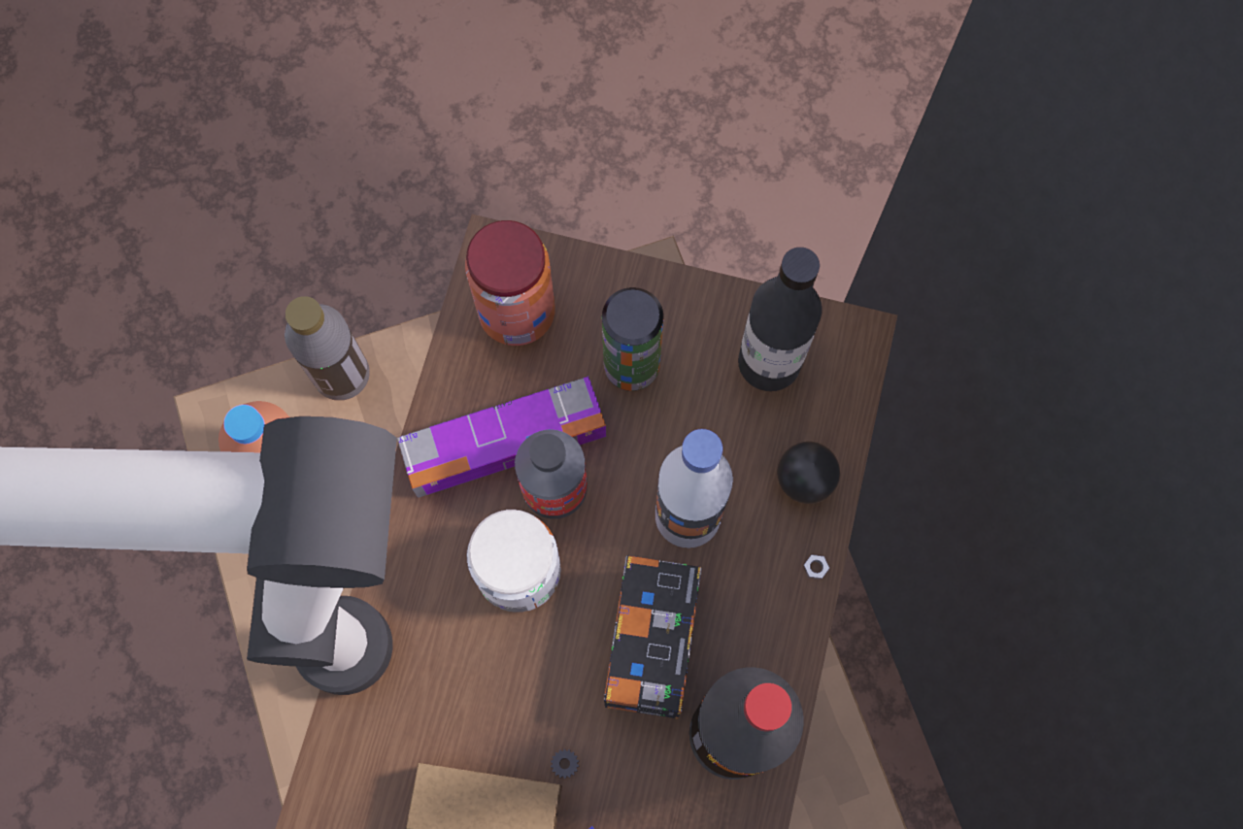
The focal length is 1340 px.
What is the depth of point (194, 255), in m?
2.296
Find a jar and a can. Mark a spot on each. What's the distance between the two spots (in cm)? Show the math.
Jar: at (514, 560), depth ~ 111.5 cm
Can: at (632, 338), depth ~ 113.1 cm
Gap across the image ~ 21.1 cm
Depth gap = 113.1 - 111.5 = 1.6 cm
Straight-line distance = sqrt(gap across the image**2 + depth gap**2) = sqrt(21.1**2 + 1.6**2) = 21.2 cm
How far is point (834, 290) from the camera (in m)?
2.276
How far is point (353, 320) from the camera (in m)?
2.261
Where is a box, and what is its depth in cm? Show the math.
Pixel: (653, 637)
Edge pixels: (641, 713), (664, 561)
Size in pixels = sqrt((664 - 641)**2 + (713 - 561)**2) = 154 px
Physical size ~ 12.7 cm
Depth = focal length * physical size / size in pixels = 1340 * 12.7 / 154 = 110.5 cm
